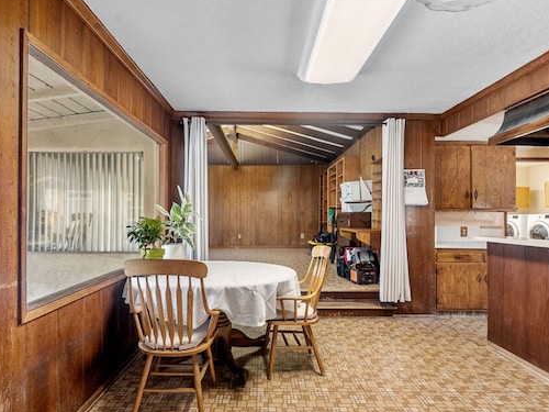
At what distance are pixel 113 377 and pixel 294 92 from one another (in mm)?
2861

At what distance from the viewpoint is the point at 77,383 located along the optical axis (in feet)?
6.59

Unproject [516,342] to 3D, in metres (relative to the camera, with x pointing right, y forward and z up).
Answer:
(1.99, 2.91, -1.12)

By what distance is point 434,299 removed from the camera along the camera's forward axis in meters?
4.14

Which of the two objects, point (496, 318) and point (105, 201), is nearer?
point (496, 318)

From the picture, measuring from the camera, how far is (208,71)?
293cm

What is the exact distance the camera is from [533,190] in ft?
25.5

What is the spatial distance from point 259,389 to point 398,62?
8.62 feet

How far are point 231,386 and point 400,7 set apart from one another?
8.32ft

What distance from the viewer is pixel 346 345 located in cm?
317

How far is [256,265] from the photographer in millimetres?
3079

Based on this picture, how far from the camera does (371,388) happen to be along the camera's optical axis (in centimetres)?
240

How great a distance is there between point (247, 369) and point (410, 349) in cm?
147

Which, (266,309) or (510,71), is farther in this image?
(510,71)

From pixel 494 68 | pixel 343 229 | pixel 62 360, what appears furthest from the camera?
pixel 343 229

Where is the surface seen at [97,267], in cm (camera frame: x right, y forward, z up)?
(-210, 407, -73)

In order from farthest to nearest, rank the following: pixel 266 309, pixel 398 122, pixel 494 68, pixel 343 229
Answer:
pixel 343 229 → pixel 398 122 → pixel 494 68 → pixel 266 309

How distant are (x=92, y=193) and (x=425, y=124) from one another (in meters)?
4.35

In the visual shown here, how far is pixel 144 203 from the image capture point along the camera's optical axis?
413 centimetres

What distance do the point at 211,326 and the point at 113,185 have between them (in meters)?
3.26

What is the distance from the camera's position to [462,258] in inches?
165

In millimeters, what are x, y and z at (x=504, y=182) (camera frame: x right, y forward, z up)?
(2890, 4461, 289)
